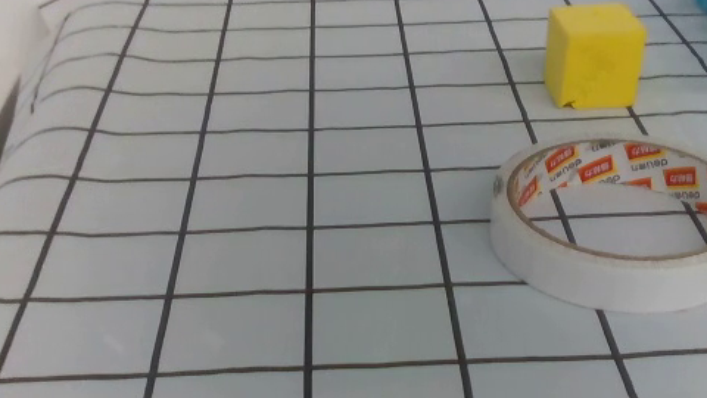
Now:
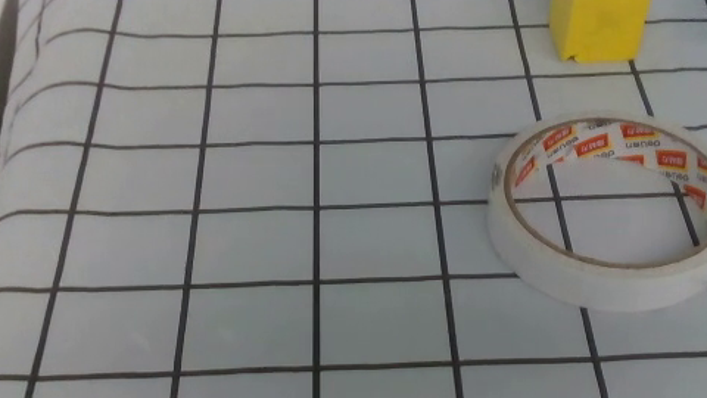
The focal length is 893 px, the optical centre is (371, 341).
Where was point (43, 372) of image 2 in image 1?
[4, 374]
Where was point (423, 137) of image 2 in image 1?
[421, 169]
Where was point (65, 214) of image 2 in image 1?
[44, 235]
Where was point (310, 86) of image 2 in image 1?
[305, 131]
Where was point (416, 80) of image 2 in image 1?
[412, 125]
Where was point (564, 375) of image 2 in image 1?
[584, 371]
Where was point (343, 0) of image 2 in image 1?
[339, 66]
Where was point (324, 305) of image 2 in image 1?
[317, 311]
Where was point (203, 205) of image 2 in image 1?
[191, 227]
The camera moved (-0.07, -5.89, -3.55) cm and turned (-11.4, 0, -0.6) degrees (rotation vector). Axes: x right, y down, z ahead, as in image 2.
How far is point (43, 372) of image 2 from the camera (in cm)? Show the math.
Same point in image 1: (4, 374)
Lens distortion: small
Without the rotation = (4, 374) rotated by (11.4, 0, 0.6) degrees = (0, 191)
Disparity in y = 191 − 372 = -181 px
Pixels from centre = 191 − 341 = -150 px
Depth = (focal length × move down − pixels from centre × move ahead) ÷ disparity = (893 × (-5.89) − (-150) × (-3.55)) ÷ (-181) = (-5259.77 − 532.5) ÷ (-181) = -5792.27 ÷ (-181) = 32.0 cm
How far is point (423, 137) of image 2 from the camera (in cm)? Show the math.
Same point in image 1: (421, 169)
Lens distortion: small
Without the rotation = (421, 169) rotated by (11.4, 0, 0.6) degrees = (427, -25)
Disparity in y = -25 − 137 = -162 px
Pixels from centre = -25 − 341 = -366 px
Depth = (focal length × move down − pixels from centre × move ahead) ÷ disparity = (893 × (-5.89) − (-366) × (-3.55)) ÷ (-162) = (-5259.77 − 1299.3) ÷ (-162) = -6559.07 ÷ (-162) = 40.5 cm
